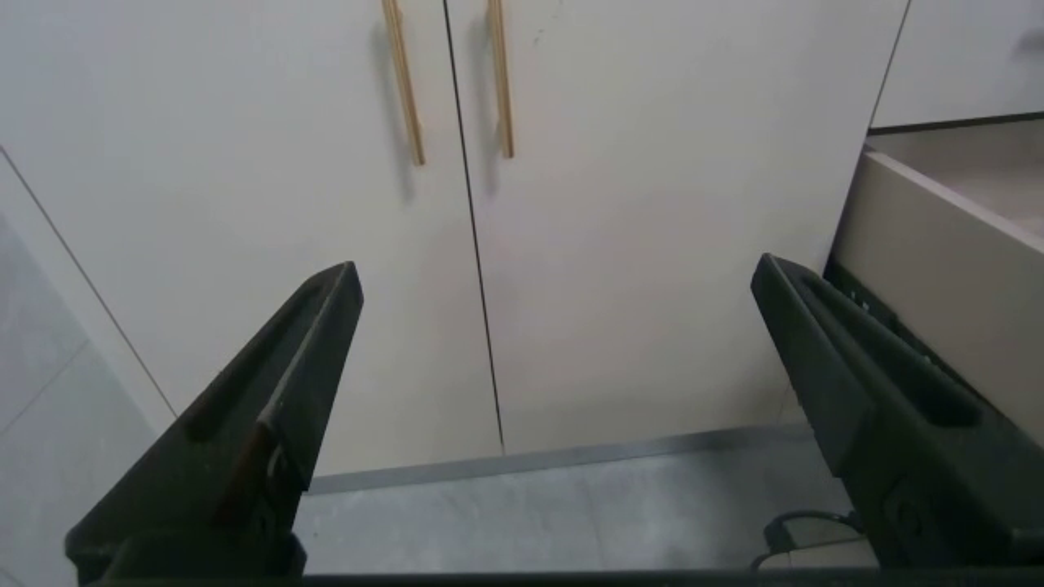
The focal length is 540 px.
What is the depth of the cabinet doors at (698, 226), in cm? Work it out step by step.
Actual size ≈ 41.0 cm
Edges: (477, 226), (834, 226)
Apparent size = 834 − 477 = 357 px
Depth = focal length × actual size ÷ apparent size = 540 × 41.0 ÷ 357 = 62.0 cm
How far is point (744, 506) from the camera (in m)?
0.827
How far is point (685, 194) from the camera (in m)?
0.572
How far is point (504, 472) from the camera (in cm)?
88.2
